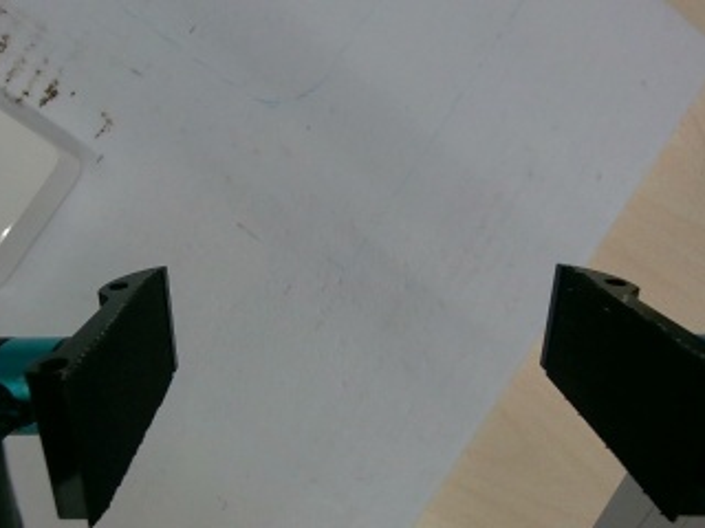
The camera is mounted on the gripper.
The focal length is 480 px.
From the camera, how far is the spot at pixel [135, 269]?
about 25.5 cm
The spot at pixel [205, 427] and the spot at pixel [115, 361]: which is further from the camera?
the spot at pixel [205, 427]
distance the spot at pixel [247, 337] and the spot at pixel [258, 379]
about 2.5 cm
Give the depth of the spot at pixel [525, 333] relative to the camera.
about 29.7 cm
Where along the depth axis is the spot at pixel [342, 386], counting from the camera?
about 27.8 cm
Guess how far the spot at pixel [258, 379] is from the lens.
about 26.9 cm
